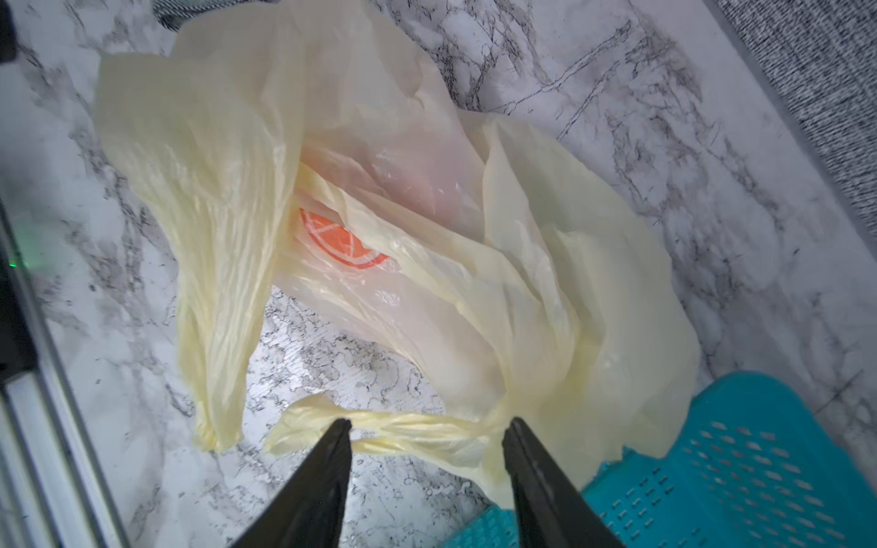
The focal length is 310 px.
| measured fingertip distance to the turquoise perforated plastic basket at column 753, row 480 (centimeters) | 27.3 |
